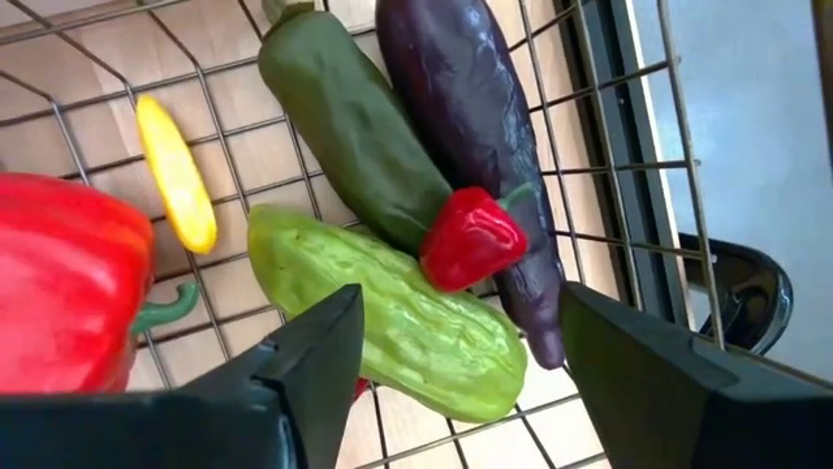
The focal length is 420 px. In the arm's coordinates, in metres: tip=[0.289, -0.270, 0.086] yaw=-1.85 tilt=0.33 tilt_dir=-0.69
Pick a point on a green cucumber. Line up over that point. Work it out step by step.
Green cucumber: at (389, 306)
Where the gripper would land: (428, 280)
Error right in the picture ≈ -0.014 m
Error up in the picture ≈ -0.008 m
Picture right, in the arm's axes = (cos(yaw), sin(yaw)) = (cos(-1.85), sin(-1.85)) = (-0.276, -0.961)
Picture up, in the arm's axes = (-sin(yaw), cos(yaw)) = (0.961, -0.276)
Move = error right · picture right + error up · picture up = -0.014 · (-0.276, -0.961) + (-0.008) · (0.961, -0.276) = (-0.004, 0.016) m
Target = tip + move = (0.289, -0.270) + (-0.004, 0.016) = (0.285, -0.254) m
Length of the move = √((-0.004)² + 0.016²) = 0.016 m
Lined up before moving (within 0.02 m)? 0.016 < 0.02, so yes
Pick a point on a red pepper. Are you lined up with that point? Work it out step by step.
Red pepper: at (65, 293)
Where the gripper would land: (428, 280)
Error right in the picture ≈ -0.105 m
Error up in the picture ≈ 0.001 m
Picture right, in the arm's axes = (cos(yaw), sin(yaw)) = (cos(-1.85), sin(-1.85)) = (-0.276, -0.961)
Picture up, in the arm's axes = (-sin(yaw), cos(yaw)) = (0.961, -0.276)
Move = error right · picture right + error up · picture up = -0.105 · (-0.276, -0.961) + 0.001 · (0.961, -0.276) = (0.030, 0.101) m
Target = tip + move = (0.289, -0.270) + (0.030, 0.101) = (0.319, -0.169) m
Length of the move = √(0.030² + 0.101²) = 0.105 m
Lined up (within 0.02 m)? 0.105 ≥ 0.02, so no
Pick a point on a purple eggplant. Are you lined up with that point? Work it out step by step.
Purple eggplant: at (475, 143)
Where the gripper would land: (428, 280)
Error right in the picture ≈ 0.018 m
Error up in the picture ≈ 0.049 m
Picture right, in the arm's axes = (cos(yaw), sin(yaw)) = (cos(-1.85), sin(-1.85)) = (-0.276, -0.961)
Picture up, in the arm's axes = (-sin(yaw), cos(yaw)) = (0.961, -0.276)
Move = error right · picture right + error up · picture up = 0.018 · (-0.276, -0.961) + 0.049 · (0.961, -0.276) = (0.042, -0.031) m
Target = tip + move = (0.289, -0.270) + (0.042, -0.031) = (0.331, -0.301) m
Length of the move = √(0.042² + (-0.031)²) = 0.052 m
Lined up (within 0.02 m)? 0.052 ≥ 0.02, so no
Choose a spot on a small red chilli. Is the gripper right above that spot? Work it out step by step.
Small red chilli: at (471, 237)
Where the gripper would land: (428, 280)
Error right in the picture ≈ 0.012 m
Error up in the picture ≈ 0.016 m
Picture right, in the arm's axes = (cos(yaw), sin(yaw)) = (cos(-1.85), sin(-1.85)) = (-0.276, -0.961)
Picture up, in the arm's axes = (-sin(yaw), cos(yaw)) = (0.961, -0.276)
Move = error right · picture right + error up · picture up = 0.012 · (-0.276, -0.961) + 0.016 · (0.961, -0.276) = (0.012, -0.016) m
Target = tip + move = (0.289, -0.270) + (0.012, -0.016) = (0.301, -0.286) m
Length of the move = √(0.012² + (-0.016)²) = 0.02000 m
Lined up (within 0.02 m)? 0.02000 ≥ 0.02, so no
